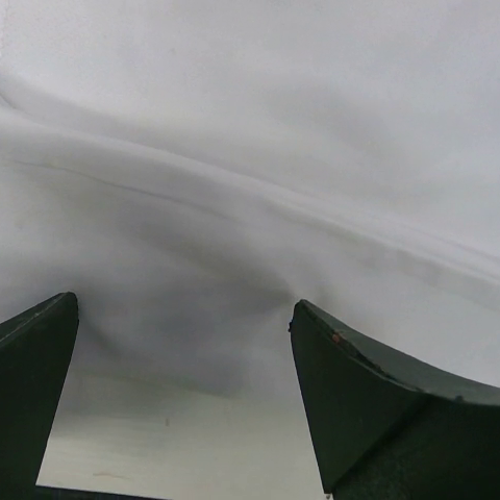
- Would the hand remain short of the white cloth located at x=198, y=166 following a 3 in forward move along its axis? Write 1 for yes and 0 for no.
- 0
